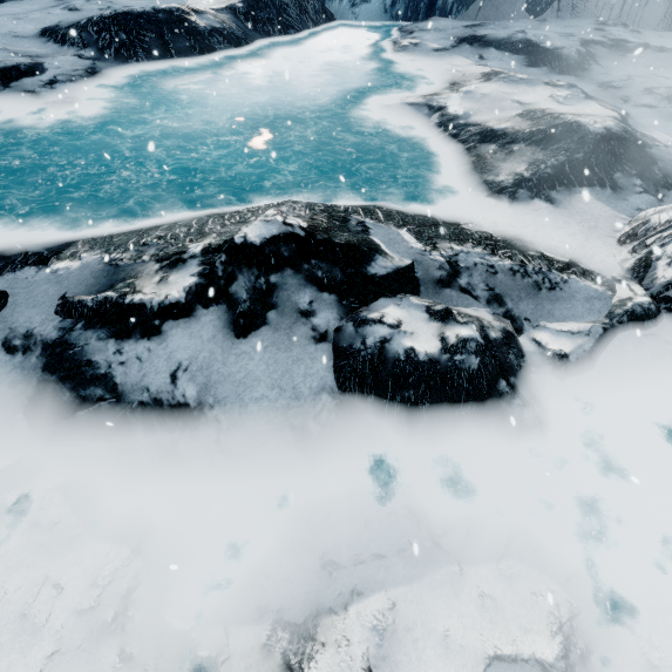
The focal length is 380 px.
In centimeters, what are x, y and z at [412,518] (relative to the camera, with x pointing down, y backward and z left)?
(163, -327, -68)

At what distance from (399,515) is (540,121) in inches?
345

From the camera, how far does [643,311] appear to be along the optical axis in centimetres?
488

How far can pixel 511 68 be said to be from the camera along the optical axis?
40.2 feet

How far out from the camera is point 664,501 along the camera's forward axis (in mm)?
3595

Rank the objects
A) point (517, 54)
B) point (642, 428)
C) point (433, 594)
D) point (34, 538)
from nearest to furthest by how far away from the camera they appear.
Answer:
1. point (433, 594)
2. point (34, 538)
3. point (642, 428)
4. point (517, 54)

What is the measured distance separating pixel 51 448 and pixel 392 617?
3.45m

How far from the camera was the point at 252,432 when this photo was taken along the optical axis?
147 inches

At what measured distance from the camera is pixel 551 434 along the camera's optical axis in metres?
3.95

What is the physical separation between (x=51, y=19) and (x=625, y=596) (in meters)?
20.7

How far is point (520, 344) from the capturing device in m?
4.50

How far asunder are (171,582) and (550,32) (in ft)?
64.1

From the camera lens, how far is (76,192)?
7.03m

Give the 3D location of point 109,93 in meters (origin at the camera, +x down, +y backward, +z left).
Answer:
(-6.32, -10.07, 5.91)

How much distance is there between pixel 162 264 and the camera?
446cm

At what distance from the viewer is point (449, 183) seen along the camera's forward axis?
24.6ft

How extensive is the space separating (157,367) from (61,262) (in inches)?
92.5

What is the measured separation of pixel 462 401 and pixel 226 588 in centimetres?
276

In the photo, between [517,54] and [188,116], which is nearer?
[188,116]

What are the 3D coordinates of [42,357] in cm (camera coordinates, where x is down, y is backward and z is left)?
(24, -405, 314)

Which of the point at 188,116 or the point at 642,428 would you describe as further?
the point at 188,116

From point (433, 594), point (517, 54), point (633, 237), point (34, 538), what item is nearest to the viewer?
point (433, 594)

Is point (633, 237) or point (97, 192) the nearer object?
point (633, 237)
